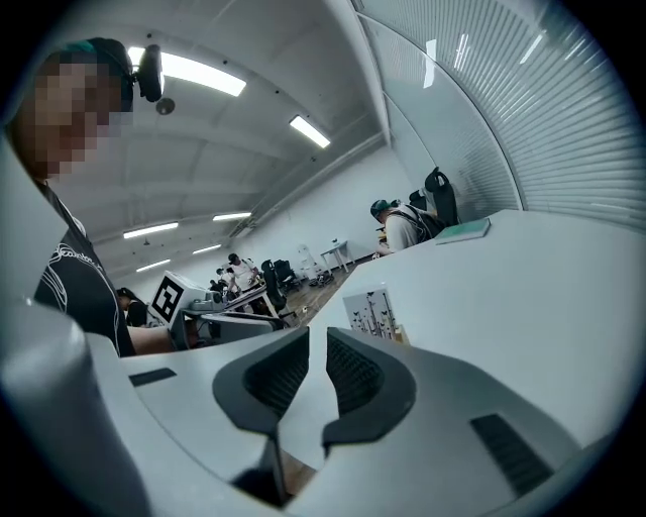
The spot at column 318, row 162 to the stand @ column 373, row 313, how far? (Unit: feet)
15.7ft

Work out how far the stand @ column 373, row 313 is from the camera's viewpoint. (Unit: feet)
0.8ft

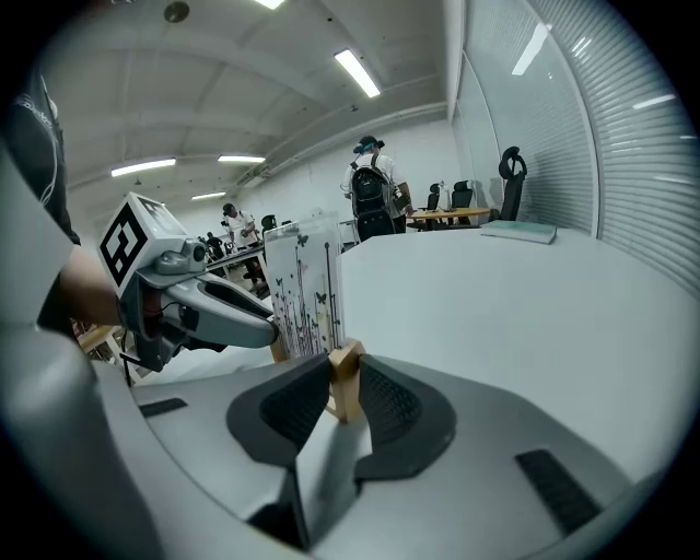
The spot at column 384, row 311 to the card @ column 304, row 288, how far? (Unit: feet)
0.6ft

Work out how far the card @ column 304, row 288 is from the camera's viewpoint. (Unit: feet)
0.4ft

